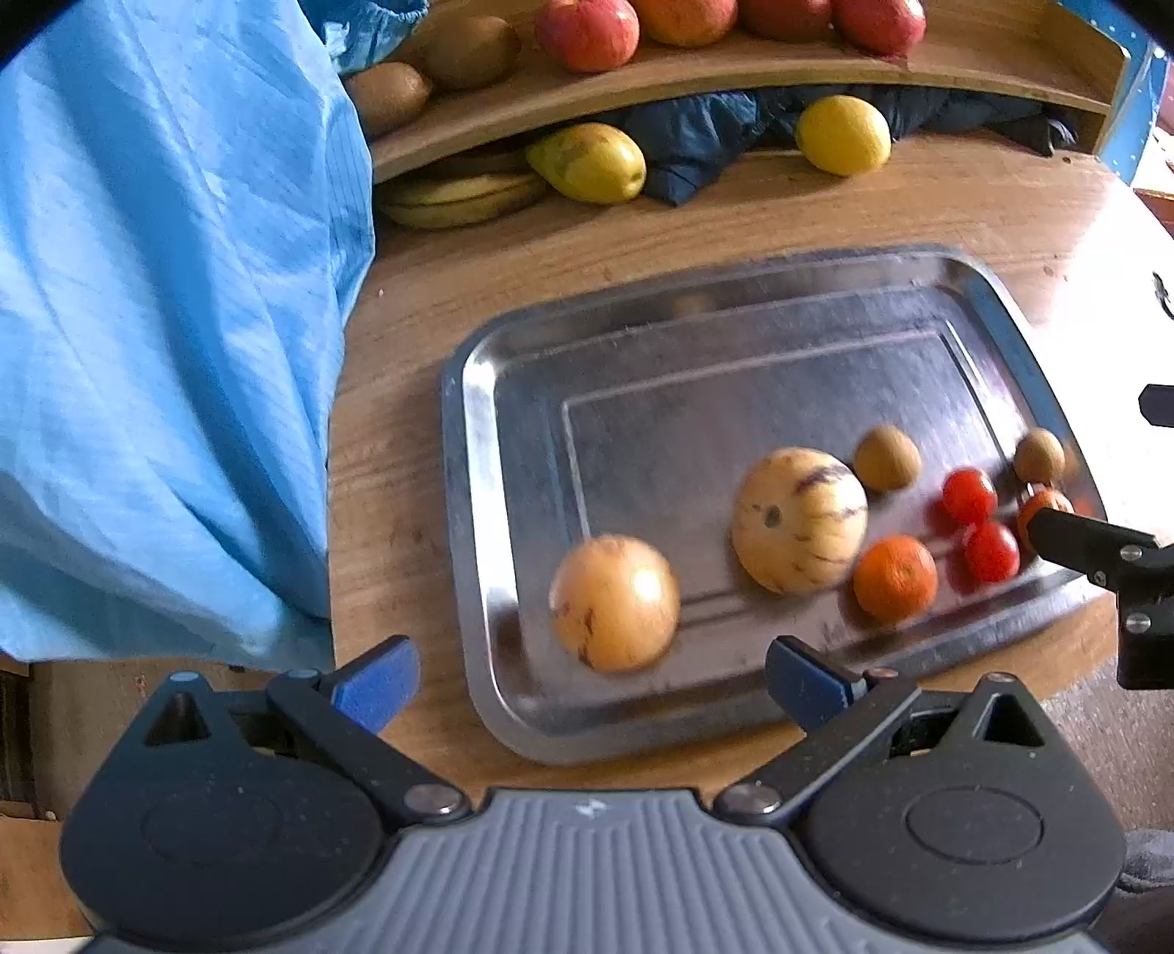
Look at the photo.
Prompt: To tow the purple-striped pale melon toward the nearer side edge of the picture, do you pull it right?
Response: yes

Prompt: Scanning the photo from the right edge inward, does the plain yellow-brown round fruit seen at (615,602) show up earlier than the purple-striped pale melon?
Response: no

Prompt: Suppose you stand behind the camera facing the same way. Which shoulder, right or left, is the mandarin seen at (896,578) closer to?
Response: right

Prompt: Putting the plain yellow-brown round fruit seen at (615,602) and the mandarin seen at (896,578) in a lunchbox without changing their sideways order in the image, on which side does the mandarin seen at (896,578) end up: right or left?
Response: right

